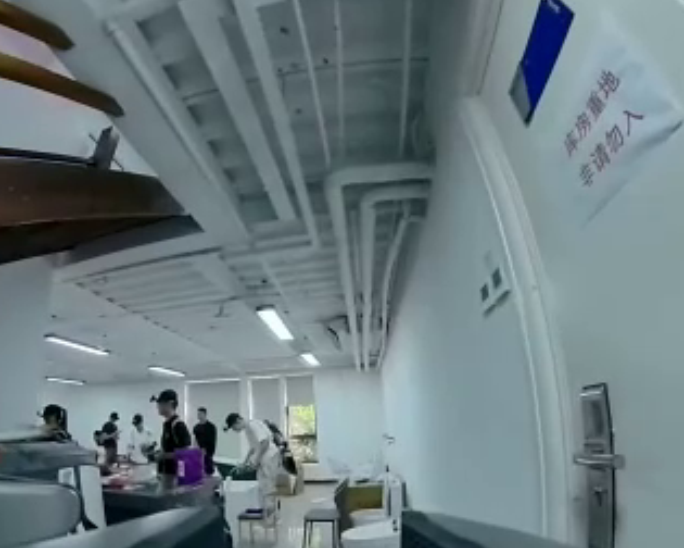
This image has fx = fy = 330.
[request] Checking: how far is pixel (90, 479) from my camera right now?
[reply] 0.766 metres.
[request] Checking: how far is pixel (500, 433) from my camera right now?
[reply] 0.914 metres.
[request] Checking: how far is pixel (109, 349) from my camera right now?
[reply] 3.672 metres.
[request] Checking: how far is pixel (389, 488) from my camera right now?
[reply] 2.755 metres.
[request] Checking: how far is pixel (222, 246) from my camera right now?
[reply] 2.209 metres.
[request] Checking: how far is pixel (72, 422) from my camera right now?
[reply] 3.583 metres.
